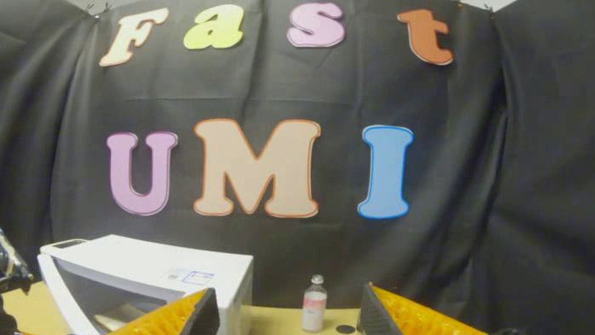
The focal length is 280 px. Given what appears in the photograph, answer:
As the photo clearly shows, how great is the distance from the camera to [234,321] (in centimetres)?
39.9

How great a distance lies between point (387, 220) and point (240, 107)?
0.596 m

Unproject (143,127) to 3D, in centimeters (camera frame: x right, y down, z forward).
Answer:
(-51.4, -15.6, 81.0)

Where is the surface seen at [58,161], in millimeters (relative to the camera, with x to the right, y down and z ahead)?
(-984, -39, 807)

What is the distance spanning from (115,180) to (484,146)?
1.247m

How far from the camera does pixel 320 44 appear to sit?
827 millimetres

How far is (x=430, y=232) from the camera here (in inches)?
29.89

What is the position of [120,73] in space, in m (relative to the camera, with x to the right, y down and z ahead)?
(-0.675, -0.419, 0.838)

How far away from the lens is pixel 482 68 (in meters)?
0.729

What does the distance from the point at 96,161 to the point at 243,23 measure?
776mm

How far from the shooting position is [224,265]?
54.6cm

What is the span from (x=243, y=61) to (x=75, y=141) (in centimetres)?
74.8

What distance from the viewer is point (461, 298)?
2.404 feet

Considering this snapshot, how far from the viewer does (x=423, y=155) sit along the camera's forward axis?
2.569 ft

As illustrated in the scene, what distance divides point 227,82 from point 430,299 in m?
1.078

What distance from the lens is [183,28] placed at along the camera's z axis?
0.852m

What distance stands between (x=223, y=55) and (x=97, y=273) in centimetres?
80.8

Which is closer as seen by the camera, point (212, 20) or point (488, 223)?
point (488, 223)

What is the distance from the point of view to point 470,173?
756mm
